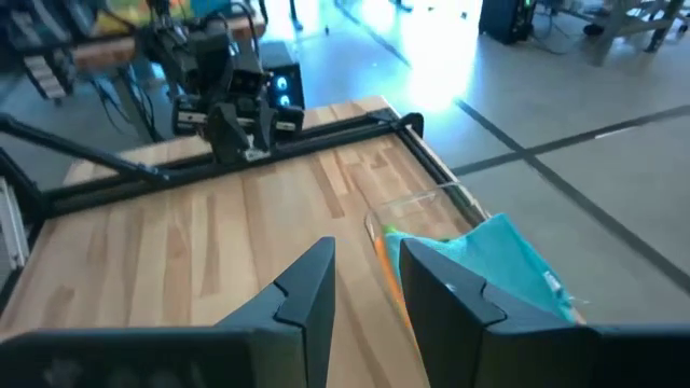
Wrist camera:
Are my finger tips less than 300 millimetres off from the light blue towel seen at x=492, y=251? no
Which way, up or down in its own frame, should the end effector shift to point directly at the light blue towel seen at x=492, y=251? down
